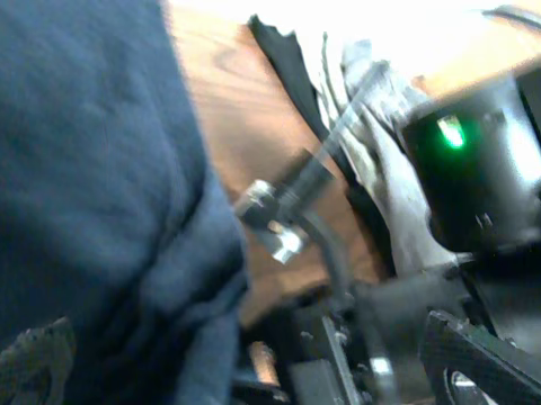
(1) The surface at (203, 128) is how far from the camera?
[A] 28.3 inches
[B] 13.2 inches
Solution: B
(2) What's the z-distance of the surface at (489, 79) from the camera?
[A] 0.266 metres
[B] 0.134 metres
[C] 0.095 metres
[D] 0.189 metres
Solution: B
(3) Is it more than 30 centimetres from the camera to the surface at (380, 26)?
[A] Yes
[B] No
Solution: A
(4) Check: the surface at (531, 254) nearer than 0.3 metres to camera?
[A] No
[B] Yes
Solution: B
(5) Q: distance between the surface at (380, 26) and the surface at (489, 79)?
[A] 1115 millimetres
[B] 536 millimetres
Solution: B
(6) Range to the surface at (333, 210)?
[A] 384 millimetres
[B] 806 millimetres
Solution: A
